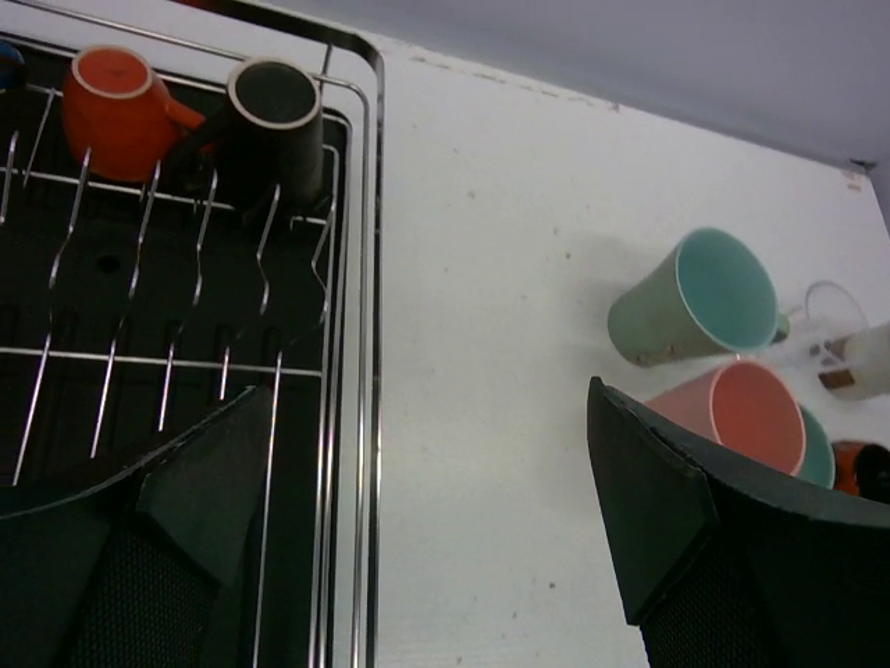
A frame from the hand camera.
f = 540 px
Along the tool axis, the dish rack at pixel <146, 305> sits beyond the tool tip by 7 inches.
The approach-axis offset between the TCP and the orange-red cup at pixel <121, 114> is 8 inches.
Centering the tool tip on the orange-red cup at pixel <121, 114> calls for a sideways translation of 7 inches left.
